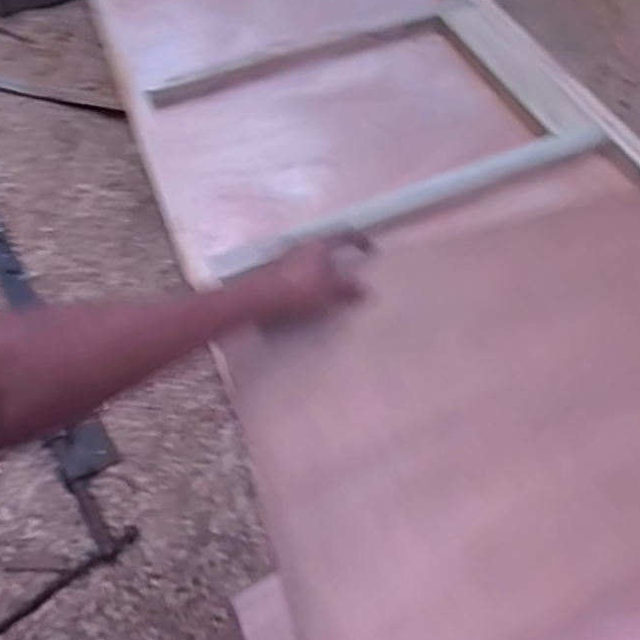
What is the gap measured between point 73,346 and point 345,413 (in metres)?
0.271

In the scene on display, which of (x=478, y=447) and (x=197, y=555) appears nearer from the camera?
(x=478, y=447)

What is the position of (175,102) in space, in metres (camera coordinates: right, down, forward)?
(-0.242, -0.367, 0.997)

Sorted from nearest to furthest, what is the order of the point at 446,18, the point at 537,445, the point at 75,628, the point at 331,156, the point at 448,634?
1. the point at 448,634
2. the point at 537,445
3. the point at 75,628
4. the point at 331,156
5. the point at 446,18

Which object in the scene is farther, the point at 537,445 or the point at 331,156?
the point at 331,156

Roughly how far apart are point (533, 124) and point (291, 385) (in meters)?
0.639

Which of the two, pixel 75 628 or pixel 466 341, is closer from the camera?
pixel 466 341

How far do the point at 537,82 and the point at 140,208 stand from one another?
73.1 cm

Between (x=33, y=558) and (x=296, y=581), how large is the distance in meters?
0.435

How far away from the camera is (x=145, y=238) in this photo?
108.4 cm

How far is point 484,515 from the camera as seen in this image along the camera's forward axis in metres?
0.552

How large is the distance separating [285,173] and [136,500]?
1.637 feet

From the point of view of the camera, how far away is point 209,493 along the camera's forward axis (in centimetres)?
83.4

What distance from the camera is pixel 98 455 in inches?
33.79

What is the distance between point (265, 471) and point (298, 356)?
0.116m

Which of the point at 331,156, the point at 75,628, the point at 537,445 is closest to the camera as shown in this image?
the point at 537,445

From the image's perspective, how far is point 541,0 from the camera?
4.346ft

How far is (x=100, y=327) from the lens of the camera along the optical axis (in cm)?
41.8

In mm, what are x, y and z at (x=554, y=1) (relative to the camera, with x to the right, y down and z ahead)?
(564, -768, 1316)

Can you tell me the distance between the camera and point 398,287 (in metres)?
0.655

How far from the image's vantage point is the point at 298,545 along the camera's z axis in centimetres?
53.3

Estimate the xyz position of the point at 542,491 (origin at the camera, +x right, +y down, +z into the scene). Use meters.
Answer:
(0.208, 0.158, 0.558)

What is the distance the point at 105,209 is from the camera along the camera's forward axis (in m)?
1.093
